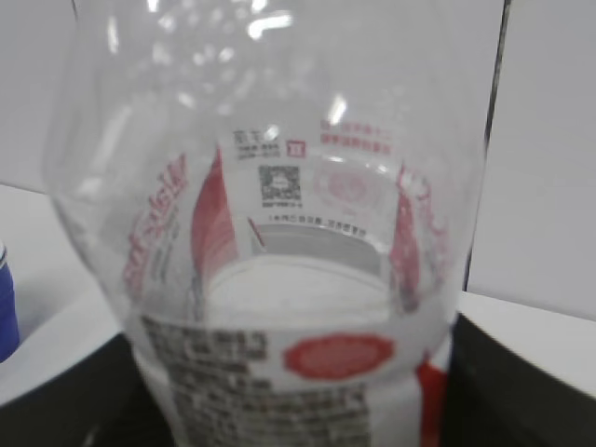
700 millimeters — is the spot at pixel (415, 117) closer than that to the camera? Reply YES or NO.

YES

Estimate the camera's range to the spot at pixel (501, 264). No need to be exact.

355 millimeters

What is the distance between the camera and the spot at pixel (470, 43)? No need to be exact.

296 millimeters

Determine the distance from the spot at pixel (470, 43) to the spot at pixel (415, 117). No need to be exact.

59 millimeters

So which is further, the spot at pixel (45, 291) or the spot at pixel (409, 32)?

the spot at pixel (45, 291)

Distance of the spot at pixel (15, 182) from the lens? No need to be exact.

602 millimeters

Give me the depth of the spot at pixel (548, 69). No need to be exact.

285 millimeters

